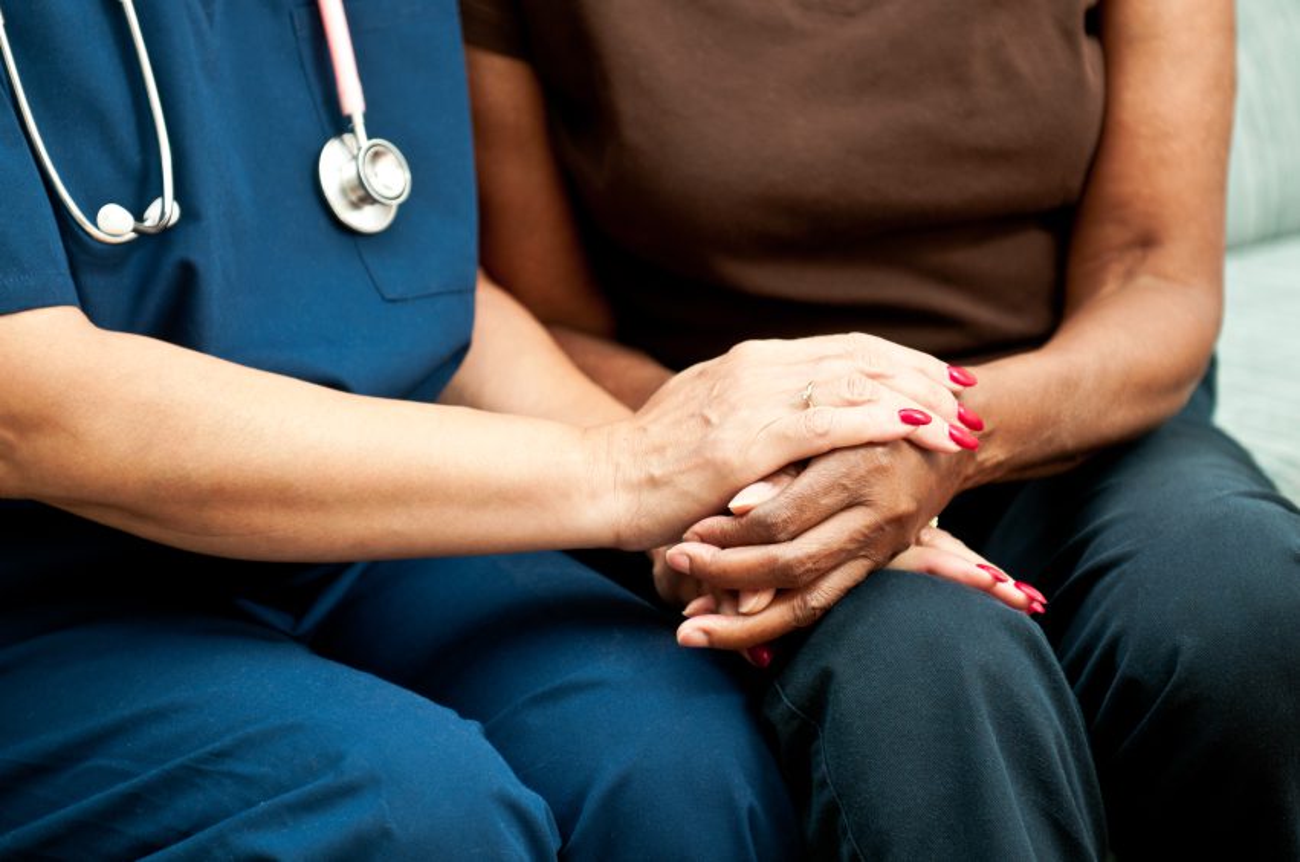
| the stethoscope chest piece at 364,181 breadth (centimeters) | 4.8 |
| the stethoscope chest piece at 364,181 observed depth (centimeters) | 101.2 |
